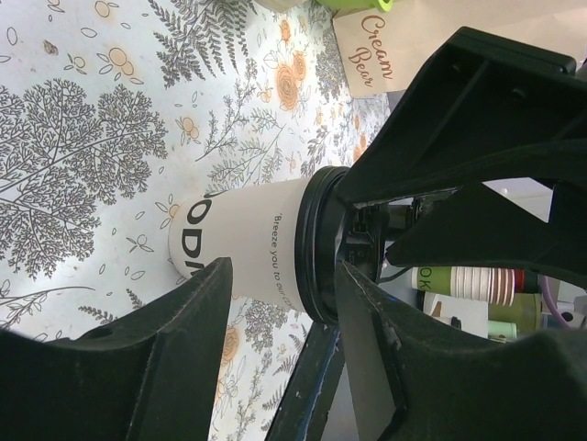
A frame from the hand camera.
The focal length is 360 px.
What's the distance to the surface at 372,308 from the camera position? Approx. 9.2 cm.
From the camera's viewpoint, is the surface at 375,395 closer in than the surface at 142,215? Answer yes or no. Yes.
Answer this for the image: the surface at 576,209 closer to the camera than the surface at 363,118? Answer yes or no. Yes.
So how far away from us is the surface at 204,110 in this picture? Approx. 26.2 cm.
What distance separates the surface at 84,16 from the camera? Approx. 18.4 cm.
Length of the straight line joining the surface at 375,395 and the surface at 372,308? Approx. 2.0 cm.
